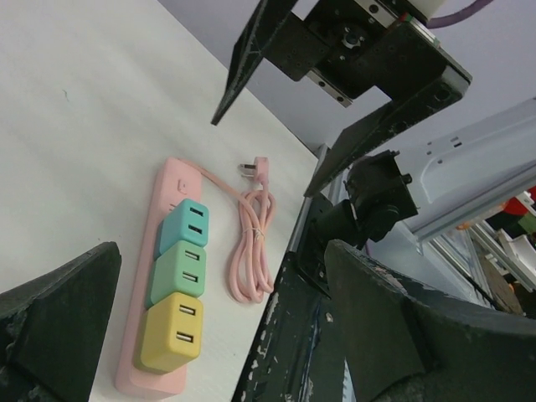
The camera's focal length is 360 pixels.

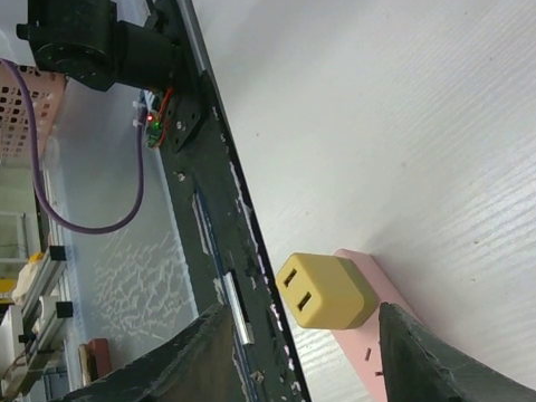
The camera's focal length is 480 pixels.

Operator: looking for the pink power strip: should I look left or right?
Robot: right
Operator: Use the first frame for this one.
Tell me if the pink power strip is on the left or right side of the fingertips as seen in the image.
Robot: left
